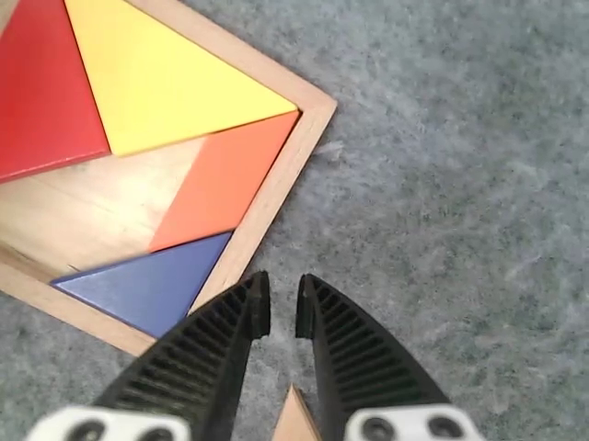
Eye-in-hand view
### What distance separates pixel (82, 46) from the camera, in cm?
15 centimeters

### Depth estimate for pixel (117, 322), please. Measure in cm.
15 centimeters

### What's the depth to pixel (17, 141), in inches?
6 inches

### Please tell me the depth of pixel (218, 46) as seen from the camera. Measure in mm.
152 millimeters

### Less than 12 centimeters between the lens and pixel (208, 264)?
no

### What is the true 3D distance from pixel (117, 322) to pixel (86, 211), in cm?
4 centimeters

